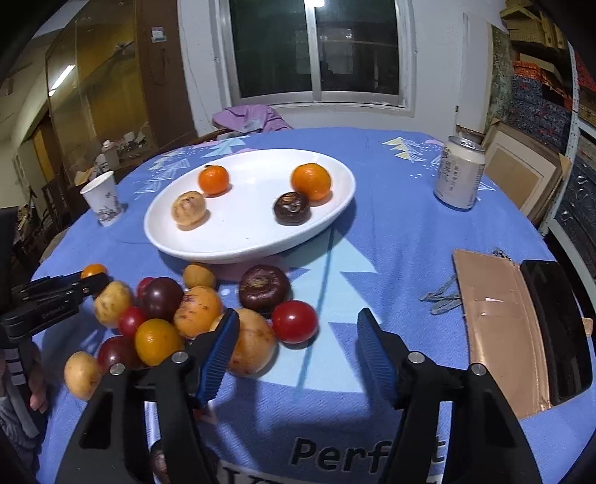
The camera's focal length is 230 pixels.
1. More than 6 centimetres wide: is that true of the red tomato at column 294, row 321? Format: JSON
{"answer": false}
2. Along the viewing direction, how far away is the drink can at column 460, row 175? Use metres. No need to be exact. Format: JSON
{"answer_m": 0.22}
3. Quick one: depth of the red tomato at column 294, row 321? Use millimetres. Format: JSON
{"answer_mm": 138}
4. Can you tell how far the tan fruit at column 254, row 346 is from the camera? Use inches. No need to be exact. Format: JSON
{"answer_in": 5}
